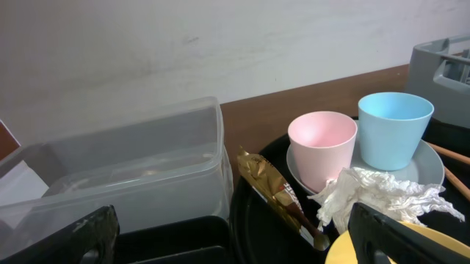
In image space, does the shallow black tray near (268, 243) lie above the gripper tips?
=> No.
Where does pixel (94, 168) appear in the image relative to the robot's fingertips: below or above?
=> In the image, pixel (94, 168) is above the robot's fingertips.
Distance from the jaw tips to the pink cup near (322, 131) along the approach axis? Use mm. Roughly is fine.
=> It's 204 millimetres.
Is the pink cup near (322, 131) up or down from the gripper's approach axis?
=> In the end effector's frame, pointing straight at the pink cup near (322, 131) requires the gripper to move down.
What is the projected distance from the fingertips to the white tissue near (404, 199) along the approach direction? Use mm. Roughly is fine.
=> It's 99 millimetres.
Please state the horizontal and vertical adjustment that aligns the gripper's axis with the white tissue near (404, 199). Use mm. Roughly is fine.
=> To center the white tissue near (404, 199) on the tool axis, the gripper moves 157 millimetres to the right and 79 millimetres down.
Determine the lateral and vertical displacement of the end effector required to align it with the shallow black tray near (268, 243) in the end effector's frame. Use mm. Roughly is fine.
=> It's 37 millimetres to the right and 153 millimetres down.
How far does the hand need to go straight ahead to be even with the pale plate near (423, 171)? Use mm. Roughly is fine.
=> That'd be 172 millimetres.
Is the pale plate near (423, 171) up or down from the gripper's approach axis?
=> In the end effector's frame, pointing straight at the pale plate near (423, 171) requires the gripper to move down.
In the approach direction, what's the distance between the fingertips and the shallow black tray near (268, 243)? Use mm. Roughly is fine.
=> That'd be 112 millimetres.
